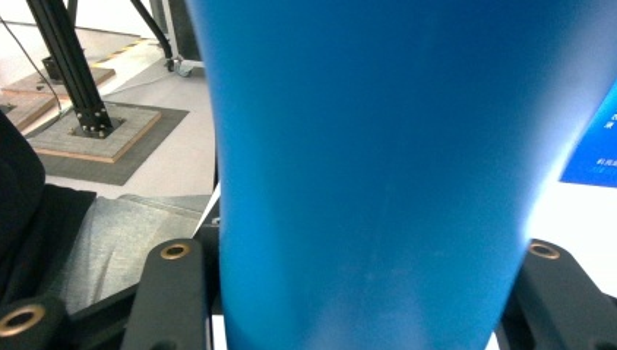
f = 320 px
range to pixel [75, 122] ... 1.53 m.
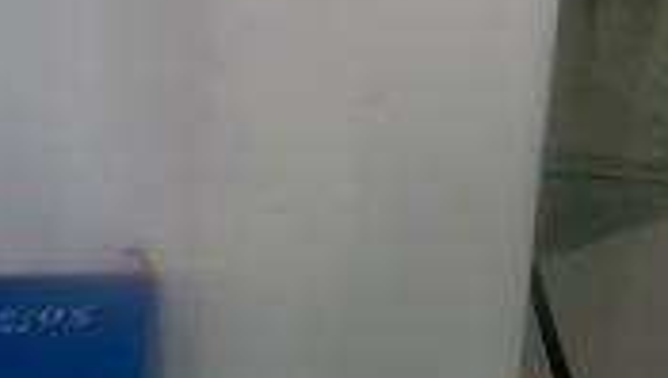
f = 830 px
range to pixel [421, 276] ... 0.32 m.
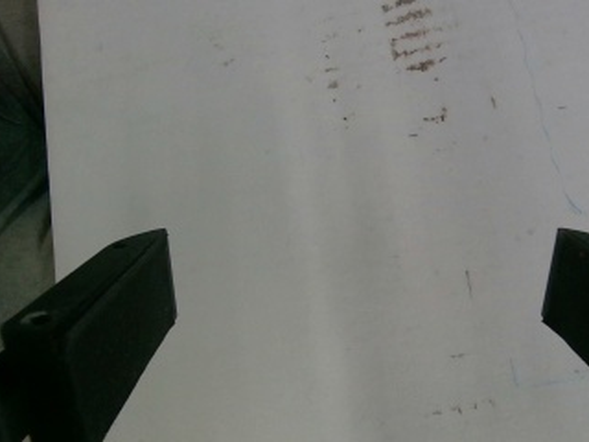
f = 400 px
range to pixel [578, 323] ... 0.08 m.
